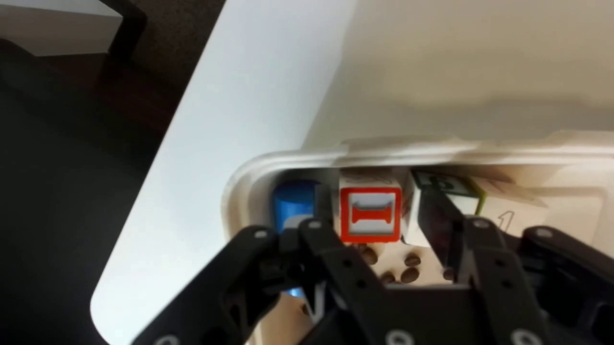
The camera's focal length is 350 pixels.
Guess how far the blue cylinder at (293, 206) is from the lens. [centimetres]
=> 17.9 cm.
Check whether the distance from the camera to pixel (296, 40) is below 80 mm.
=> Nope.
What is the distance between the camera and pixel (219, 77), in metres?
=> 0.189 m.
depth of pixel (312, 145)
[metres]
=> 0.200 m.
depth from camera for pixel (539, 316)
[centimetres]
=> 7.4 cm.
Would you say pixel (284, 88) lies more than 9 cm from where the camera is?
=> Yep.
